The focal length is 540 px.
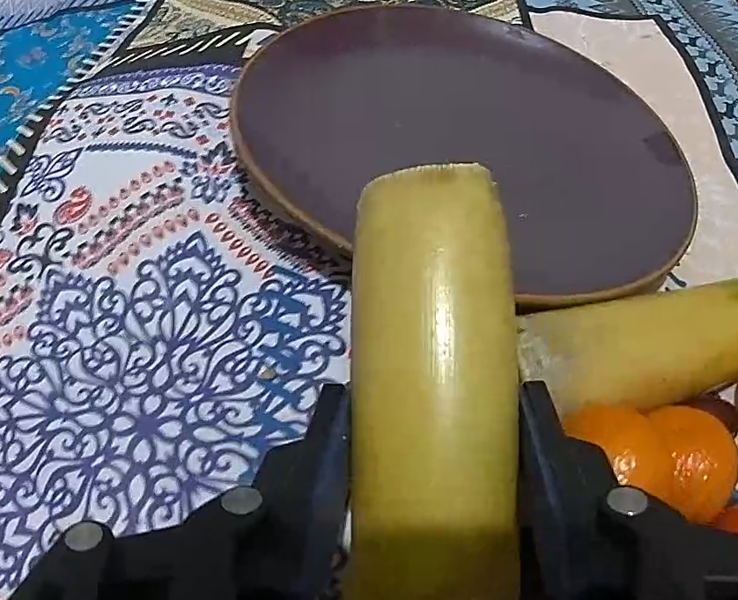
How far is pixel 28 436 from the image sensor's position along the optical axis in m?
0.130

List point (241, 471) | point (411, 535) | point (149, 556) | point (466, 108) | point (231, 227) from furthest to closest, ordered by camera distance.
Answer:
point (466, 108)
point (231, 227)
point (241, 471)
point (411, 535)
point (149, 556)

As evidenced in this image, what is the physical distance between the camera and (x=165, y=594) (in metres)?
0.069

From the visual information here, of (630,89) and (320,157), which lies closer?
(320,157)

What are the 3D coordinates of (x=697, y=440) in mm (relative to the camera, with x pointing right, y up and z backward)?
(85, -39, -121)

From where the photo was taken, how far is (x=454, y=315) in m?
0.109

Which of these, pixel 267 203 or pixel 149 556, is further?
pixel 267 203

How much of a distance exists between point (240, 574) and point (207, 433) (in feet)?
0.236

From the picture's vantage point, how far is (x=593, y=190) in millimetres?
205

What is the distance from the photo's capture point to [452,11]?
255 mm

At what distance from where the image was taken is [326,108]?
20.9cm

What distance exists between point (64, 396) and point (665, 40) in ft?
1.171

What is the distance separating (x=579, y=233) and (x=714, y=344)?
0.067 meters

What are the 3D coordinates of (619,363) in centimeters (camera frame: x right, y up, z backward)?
(6.5, -1.7, -13.0)

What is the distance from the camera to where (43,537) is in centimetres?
11.4

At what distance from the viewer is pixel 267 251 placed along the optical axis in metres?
0.177

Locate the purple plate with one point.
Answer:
(437, 125)

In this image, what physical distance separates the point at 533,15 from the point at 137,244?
0.874ft

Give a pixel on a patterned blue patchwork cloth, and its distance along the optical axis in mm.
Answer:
(40, 257), 168 mm
